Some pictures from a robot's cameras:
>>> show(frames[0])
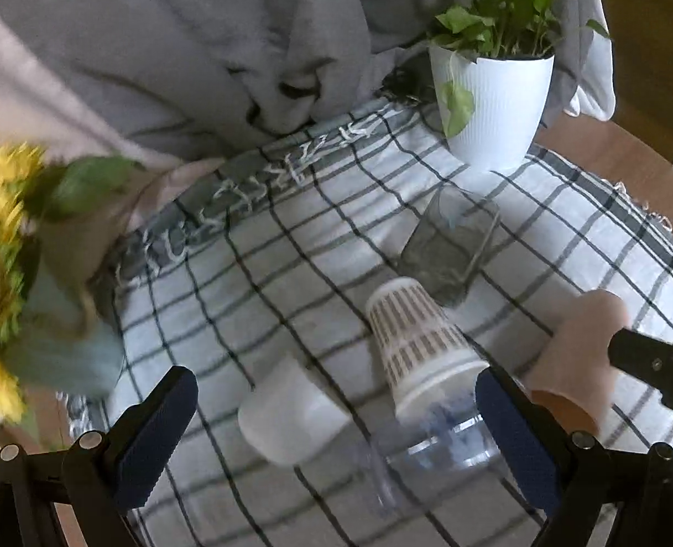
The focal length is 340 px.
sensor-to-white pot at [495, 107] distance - 28.4 cm.
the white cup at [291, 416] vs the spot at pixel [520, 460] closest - The spot at pixel [520, 460].
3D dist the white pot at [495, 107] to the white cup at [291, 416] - 33.0 cm.
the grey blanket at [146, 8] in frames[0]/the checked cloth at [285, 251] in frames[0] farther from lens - The checked cloth.
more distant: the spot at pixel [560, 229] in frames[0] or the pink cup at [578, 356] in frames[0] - The spot at pixel [560, 229] in frames[0].
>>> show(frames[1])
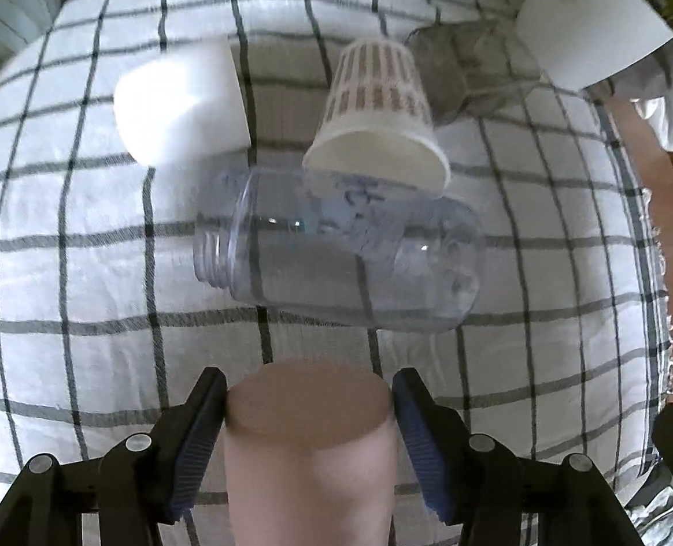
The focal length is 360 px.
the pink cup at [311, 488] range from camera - 9.5 cm.
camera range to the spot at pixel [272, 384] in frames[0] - 22.3 cm.
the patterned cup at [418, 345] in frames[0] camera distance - 21.4 cm.
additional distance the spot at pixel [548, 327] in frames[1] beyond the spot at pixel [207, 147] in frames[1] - 5.8 cm.
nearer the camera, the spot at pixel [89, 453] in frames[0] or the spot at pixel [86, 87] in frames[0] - The spot at pixel [89, 453] in frames[0].
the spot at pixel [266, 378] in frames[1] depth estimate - 11.7 cm.
